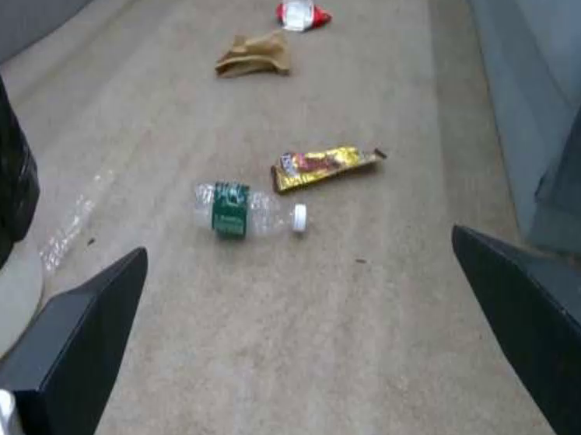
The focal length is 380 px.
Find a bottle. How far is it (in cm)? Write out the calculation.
Position in the image: (230, 210)
Endpoints: (194, 205), (306, 217)
Apparent span = √((306 − 194)² + (217 − 205)²) = 113 px
Actual span ≈ 17.2 cm
Distance = focal length × actual span ÷ apparent span = 380 × 17.2 ÷ 113 = 57.8 cm
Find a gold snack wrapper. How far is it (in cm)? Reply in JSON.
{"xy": [298, 168], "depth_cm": 69.0}
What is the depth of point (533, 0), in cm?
58.0
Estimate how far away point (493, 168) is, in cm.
69.2
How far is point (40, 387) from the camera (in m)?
0.070
